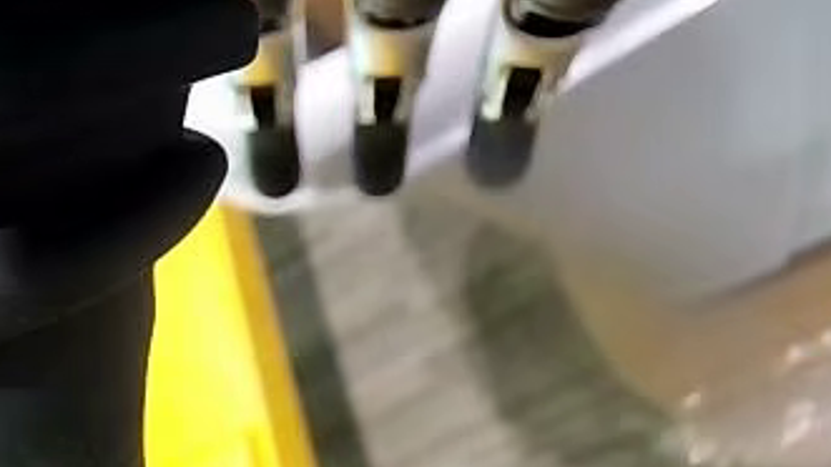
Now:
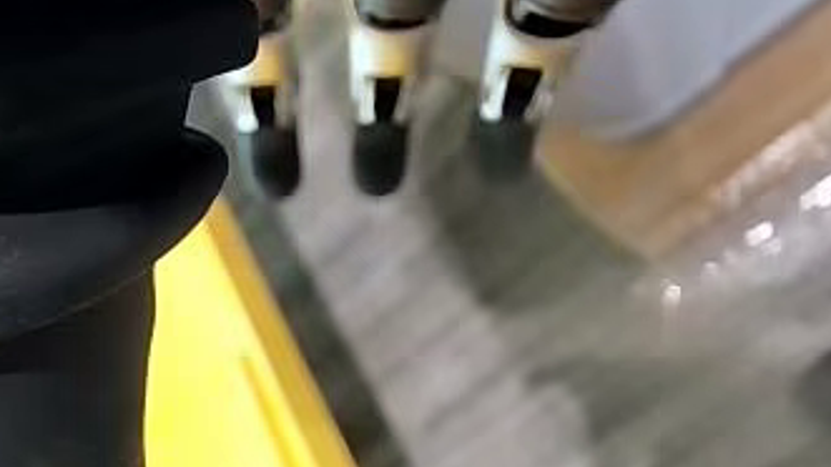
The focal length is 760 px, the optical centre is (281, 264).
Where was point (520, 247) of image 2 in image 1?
[552, 371]
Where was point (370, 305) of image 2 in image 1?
[387, 391]
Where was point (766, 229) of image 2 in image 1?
[808, 409]
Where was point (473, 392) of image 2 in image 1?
out of view
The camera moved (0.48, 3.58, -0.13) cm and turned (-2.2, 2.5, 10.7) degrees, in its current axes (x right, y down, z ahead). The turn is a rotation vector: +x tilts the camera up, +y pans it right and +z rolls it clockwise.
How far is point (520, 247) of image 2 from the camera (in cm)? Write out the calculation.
In image 1: (552, 371)
Lens distortion: small
With the camera's turn undone = (552, 371) rotated by (2.2, -2.5, -10.7) degrees = (527, 292)
Disparity in y = 292 − 247 = 45 px
Pixels from centre = 292 − 264 = 28 px
Depth = (focal length × move down − pixels from centre × move ahead) / disparity = (760 × 3.58 − 28 × (-0.13)) / 45 = (2720.8 − (-3.64)) / 45 = 2724.44 / 45 = 60.5 cm
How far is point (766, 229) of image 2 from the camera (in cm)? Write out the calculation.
In image 1: (808, 409)
Lens distortion: small
With the camera's turn undone = (808, 409) rotated by (2.2, -2.5, -10.7) degrees = (773, 282)
Disparity in y = 282 − 229 = 53 px
Pixels from centre = 282 − 264 = 18 px
Depth = (focal length × move down − pixels from centre × move ahead) / disparity = (760 × 3.58 − 18 × (-0.13)) / 53 = (2720.8 − (-2.34)) / 53 = 2723.14 / 53 = 51.4 cm
